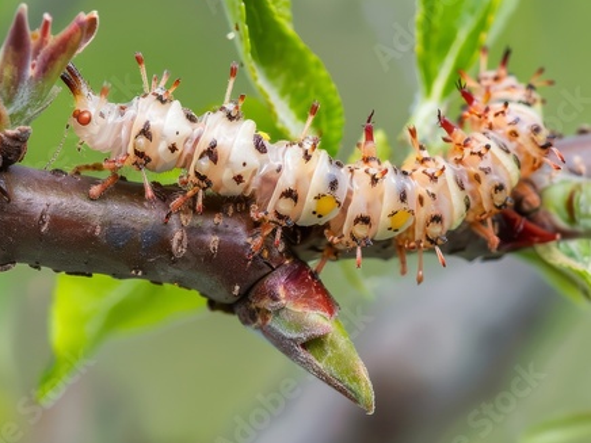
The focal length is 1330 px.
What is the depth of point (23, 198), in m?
0.078
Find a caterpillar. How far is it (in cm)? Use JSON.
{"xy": [323, 179], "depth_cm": 8.4}
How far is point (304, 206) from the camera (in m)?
0.083
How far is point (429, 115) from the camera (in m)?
0.102
